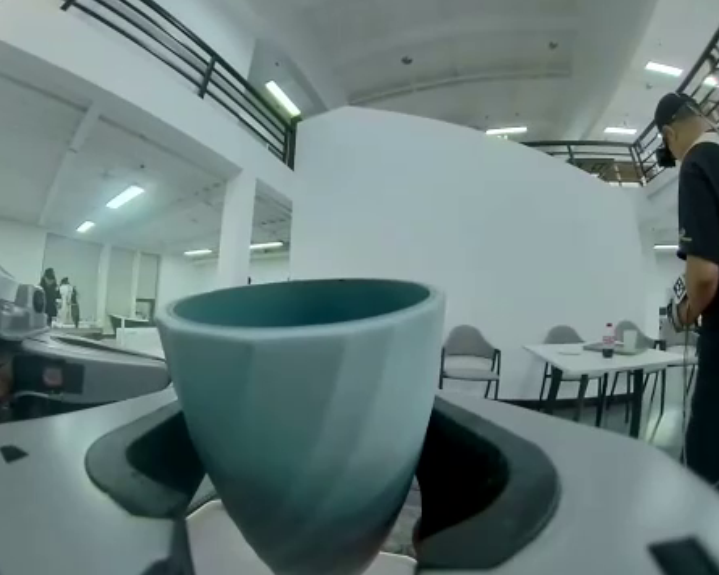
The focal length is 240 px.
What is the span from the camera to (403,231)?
2.523 metres

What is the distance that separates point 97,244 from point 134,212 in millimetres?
2181

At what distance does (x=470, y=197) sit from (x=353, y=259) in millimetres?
1376

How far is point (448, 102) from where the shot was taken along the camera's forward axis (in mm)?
5097

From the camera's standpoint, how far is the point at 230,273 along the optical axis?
201.0cm

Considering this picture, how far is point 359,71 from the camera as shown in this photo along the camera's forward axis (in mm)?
4357

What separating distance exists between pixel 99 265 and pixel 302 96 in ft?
20.686

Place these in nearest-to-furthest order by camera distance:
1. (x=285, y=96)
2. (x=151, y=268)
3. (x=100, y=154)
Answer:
(x=100, y=154) < (x=285, y=96) < (x=151, y=268)

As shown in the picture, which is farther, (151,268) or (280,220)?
(151,268)

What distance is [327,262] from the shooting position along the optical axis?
107.71 inches

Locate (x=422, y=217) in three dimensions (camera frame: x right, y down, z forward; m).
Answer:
(0.661, -0.710, 2.474)

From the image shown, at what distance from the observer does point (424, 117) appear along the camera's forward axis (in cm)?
565.8

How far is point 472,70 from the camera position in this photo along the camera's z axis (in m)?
4.130

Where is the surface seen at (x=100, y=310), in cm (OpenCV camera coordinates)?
(-573.5, 67.0, 363.7)

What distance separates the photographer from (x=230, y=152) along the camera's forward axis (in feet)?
6.153

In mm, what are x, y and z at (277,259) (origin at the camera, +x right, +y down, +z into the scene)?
(-1918, -658, 5461)

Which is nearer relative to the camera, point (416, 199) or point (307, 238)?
point (416, 199)

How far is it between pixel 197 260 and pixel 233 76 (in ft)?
16.064

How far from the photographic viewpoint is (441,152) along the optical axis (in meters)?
2.449

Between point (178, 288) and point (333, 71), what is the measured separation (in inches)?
252.66

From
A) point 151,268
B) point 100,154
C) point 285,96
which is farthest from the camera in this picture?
point 151,268

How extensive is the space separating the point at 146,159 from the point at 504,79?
695.6 centimetres

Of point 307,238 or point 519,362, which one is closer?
point 519,362
